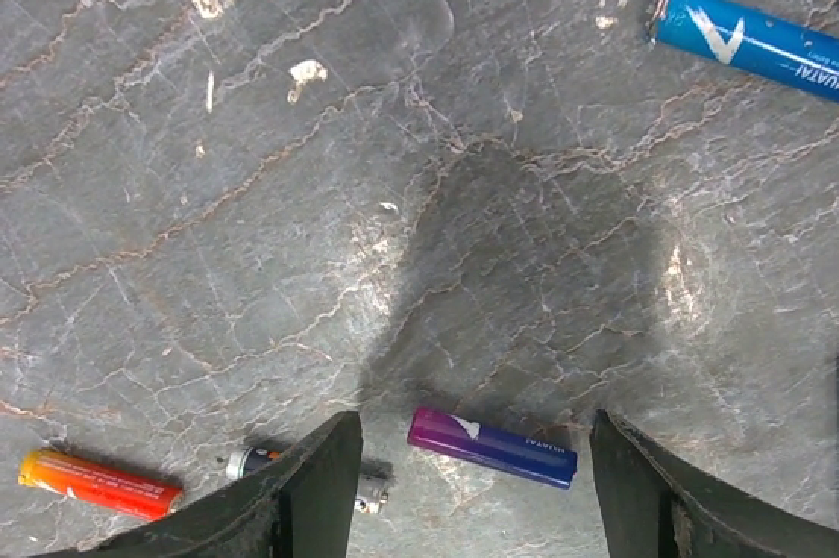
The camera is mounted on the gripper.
Would moving the gripper 70 millimeters in its pointing direction leave it still before the blue battery seen at (763, 46)? True or false?
False.
teleop check: sideways distance from claw to the purple battery seen at (490, 448)?
4 millimeters to the right.
Which way must you shift to be aligned with the blue battery seen at (763, 46): left or right?
Right.
